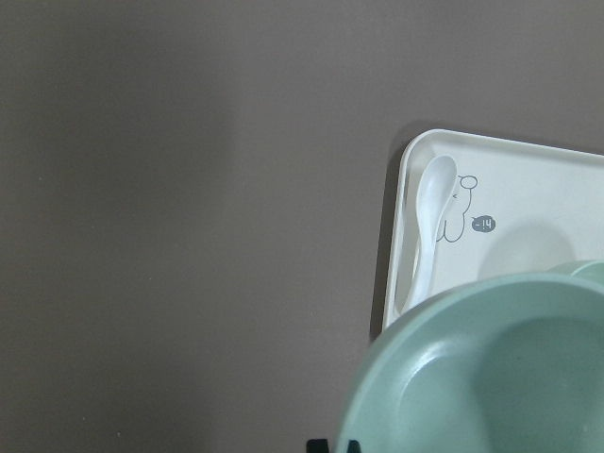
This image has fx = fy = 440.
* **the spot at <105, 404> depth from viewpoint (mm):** 321
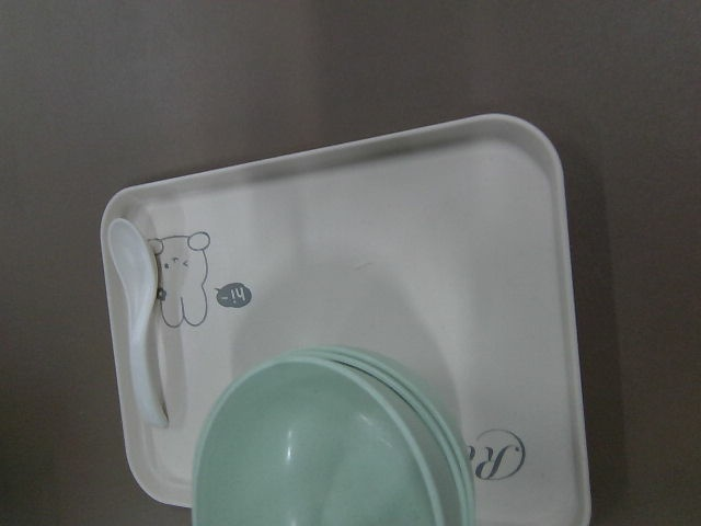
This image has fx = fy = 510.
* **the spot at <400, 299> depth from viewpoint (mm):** 281
